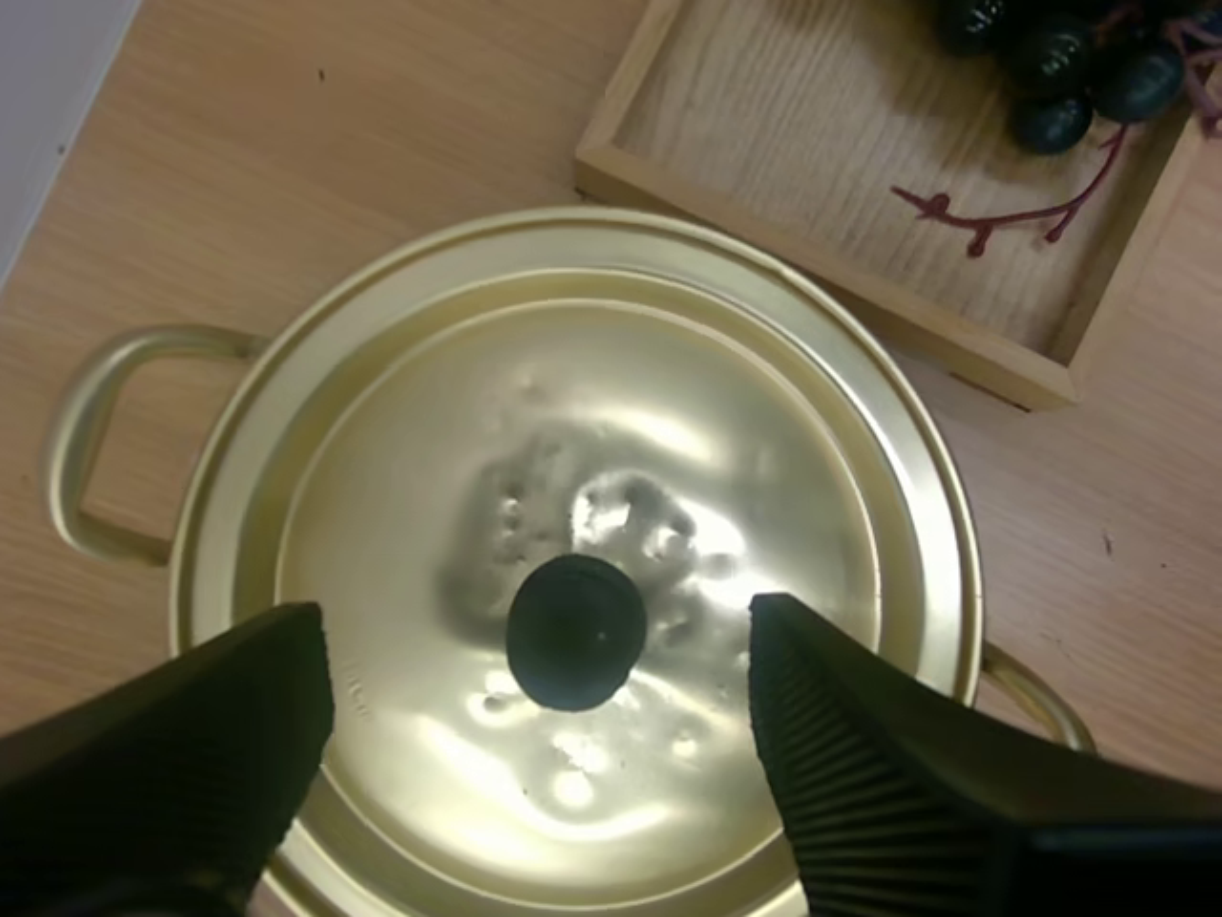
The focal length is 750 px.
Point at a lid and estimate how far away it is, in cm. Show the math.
Position in the image: (613, 386)
Endpoints: (176, 562), (976, 562)
Span in pixels = 976 - 176 = 800 px
True span ≈ 16.9 cm
Distance from the camera = focal length · true span / span in pixels = 750 · 16.9 / 800 = 15.8 cm
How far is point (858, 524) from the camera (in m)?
0.16
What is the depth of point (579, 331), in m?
0.16
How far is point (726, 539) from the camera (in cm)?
15.9
